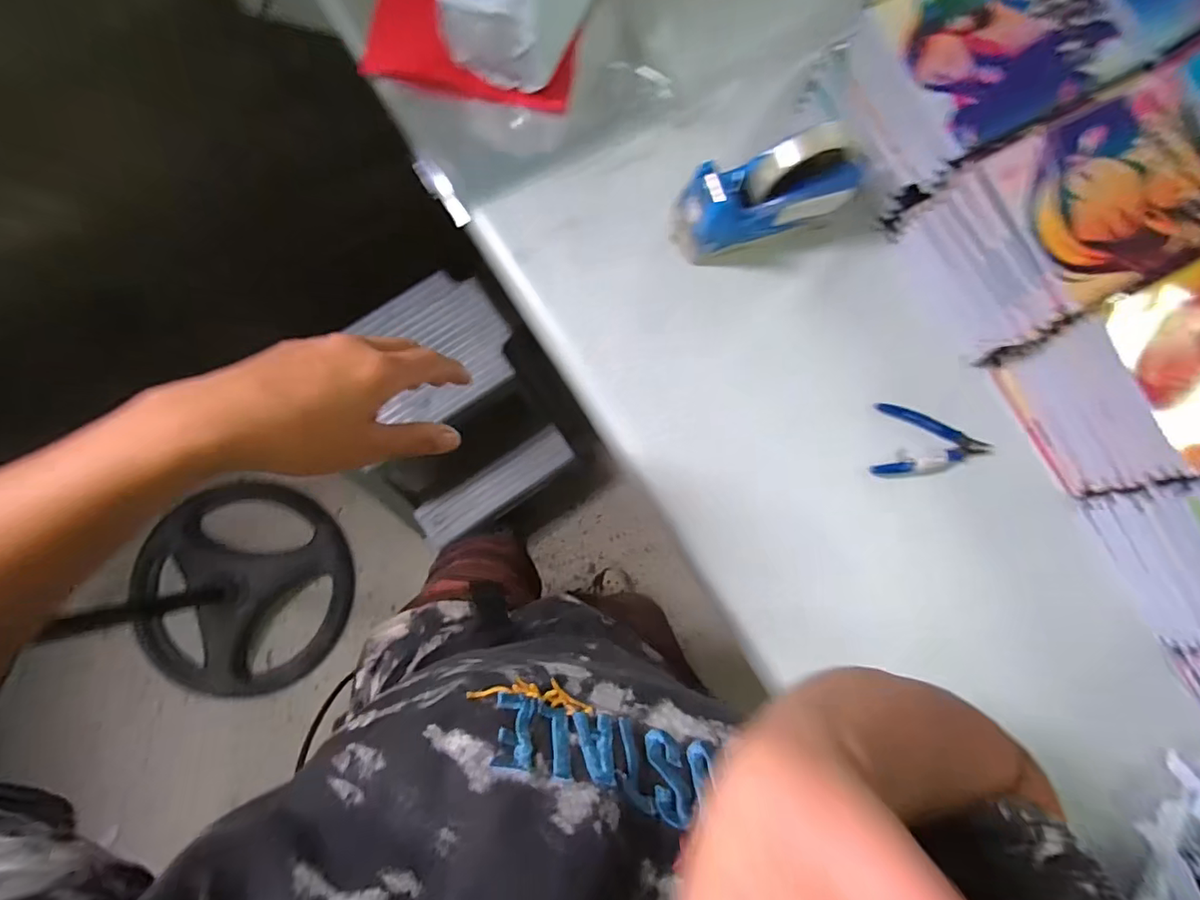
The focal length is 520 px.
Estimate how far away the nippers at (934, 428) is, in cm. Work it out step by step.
Endpoints: (874, 405), (991, 451)
True span ≈ 12.4 cm
Span in the image = √((991 − 874)² + (451 − 405)²) = 126 px
Depth = focal length × true span ÷ span in the image = 520 × 12.4 ÷ 126 = 51.2 cm
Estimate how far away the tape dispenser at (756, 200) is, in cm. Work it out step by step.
Endpoints: (671, 232), (862, 166)
True span ≈ 18.7 cm
Span in the image = √((862 − 671)² + (232 − 166)²) = 202 px
Depth = focal length × true span ÷ span in the image = 520 × 18.7 ÷ 202 = 48.1 cm
